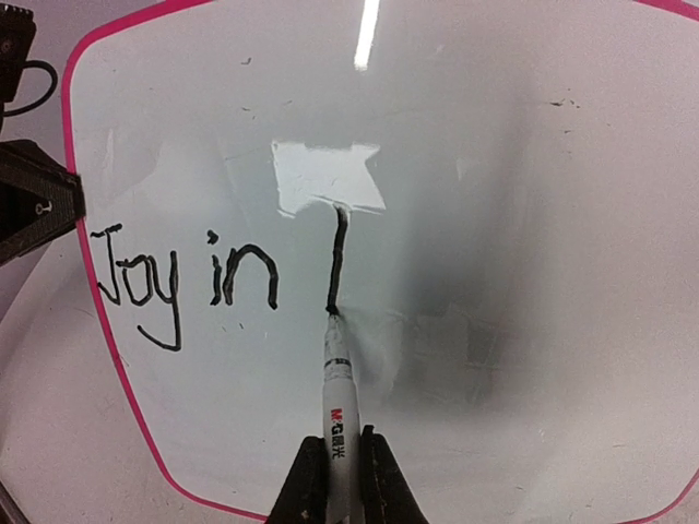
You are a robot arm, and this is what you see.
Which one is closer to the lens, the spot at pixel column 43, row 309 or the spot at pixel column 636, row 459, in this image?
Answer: Comparing the spot at pixel column 43, row 309 and the spot at pixel column 636, row 459, the smaller distance from the camera belongs to the spot at pixel column 636, row 459.
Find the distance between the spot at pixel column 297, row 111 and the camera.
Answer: Looking through the camera, the spot at pixel column 297, row 111 is about 120mm away.
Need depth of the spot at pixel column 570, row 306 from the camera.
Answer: The depth at the spot at pixel column 570, row 306 is 128mm.
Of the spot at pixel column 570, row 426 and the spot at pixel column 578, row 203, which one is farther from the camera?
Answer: Out of the spot at pixel column 578, row 203 and the spot at pixel column 570, row 426, the one further from the camera is the spot at pixel column 570, row 426.
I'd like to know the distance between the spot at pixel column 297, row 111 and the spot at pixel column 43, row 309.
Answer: The Euclidean distance from the spot at pixel column 297, row 111 to the spot at pixel column 43, row 309 measures 505mm.
